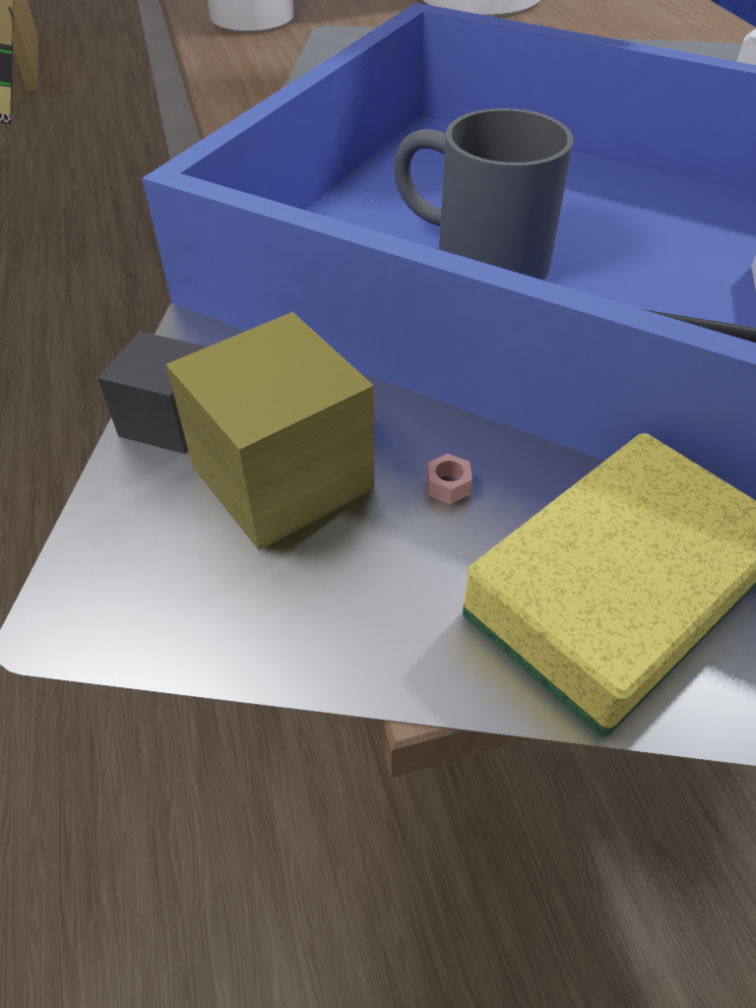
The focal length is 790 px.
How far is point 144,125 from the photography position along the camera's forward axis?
223.2 centimetres

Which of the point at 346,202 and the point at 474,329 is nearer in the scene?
the point at 474,329

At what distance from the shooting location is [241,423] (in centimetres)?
30.3

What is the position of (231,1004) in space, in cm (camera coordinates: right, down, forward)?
(-15.5, 53.1, 84.0)

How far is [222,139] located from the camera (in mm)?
431

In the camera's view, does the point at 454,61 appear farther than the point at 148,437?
Yes

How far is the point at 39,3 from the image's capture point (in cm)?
290.2

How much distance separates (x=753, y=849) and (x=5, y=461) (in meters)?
1.268

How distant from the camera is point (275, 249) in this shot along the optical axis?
0.389m

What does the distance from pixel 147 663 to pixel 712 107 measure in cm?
48.6

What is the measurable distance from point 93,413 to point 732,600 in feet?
4.377

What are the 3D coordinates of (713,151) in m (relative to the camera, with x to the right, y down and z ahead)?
(0.224, -0.235, 0.528)

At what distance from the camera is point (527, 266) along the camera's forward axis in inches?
17.62

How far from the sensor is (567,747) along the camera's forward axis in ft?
3.365

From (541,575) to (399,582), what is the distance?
6.4cm

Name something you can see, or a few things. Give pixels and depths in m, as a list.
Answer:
- sponge [617, 579]: 0.291 m
- mug [492, 192]: 0.413 m

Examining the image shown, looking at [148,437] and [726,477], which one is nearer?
[726,477]

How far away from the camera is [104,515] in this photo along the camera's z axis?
35.3 cm
